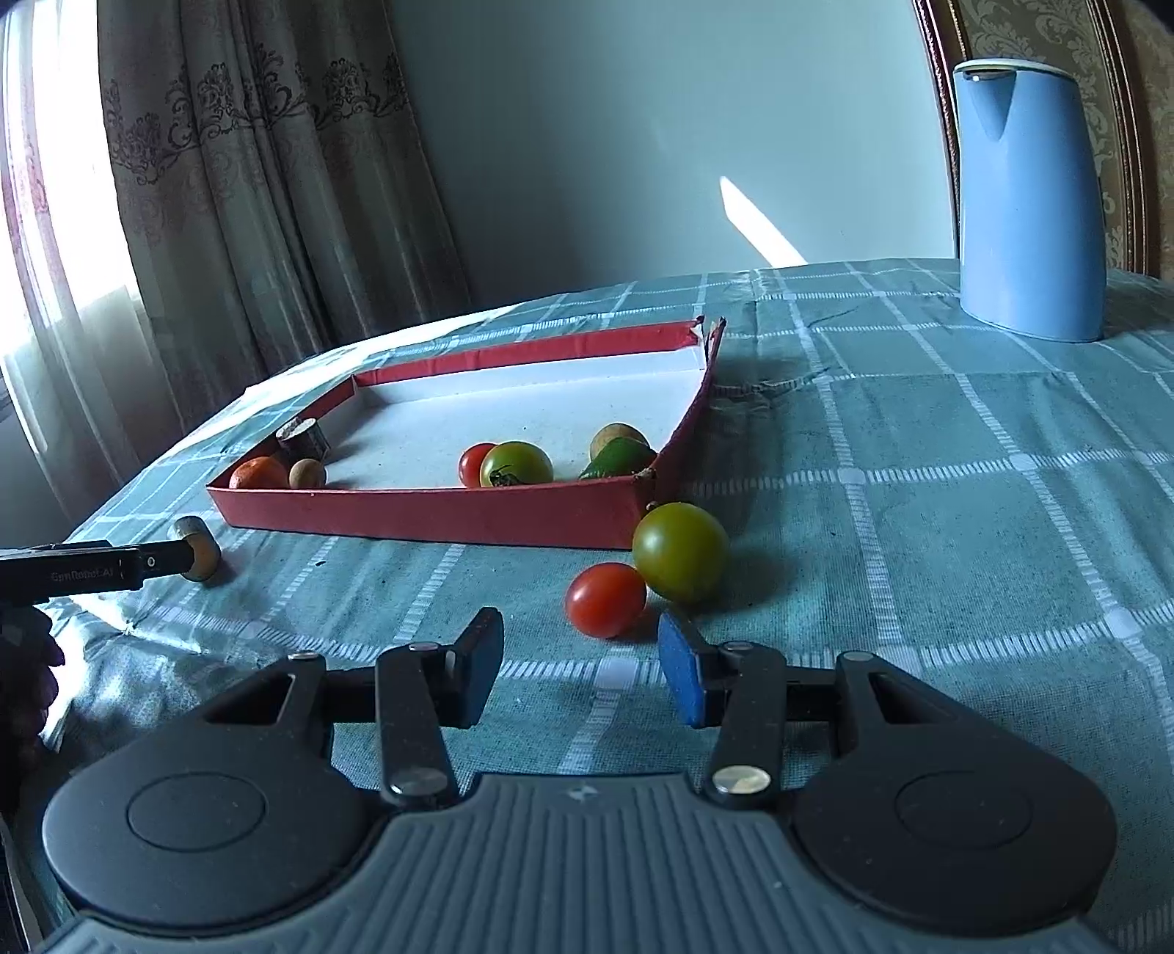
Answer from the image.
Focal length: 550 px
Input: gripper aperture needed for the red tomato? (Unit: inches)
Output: The physical width of the red tomato comes out to 1.1 inches.
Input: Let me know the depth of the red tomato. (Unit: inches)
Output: The range from the camera to the red tomato is 6.9 inches.
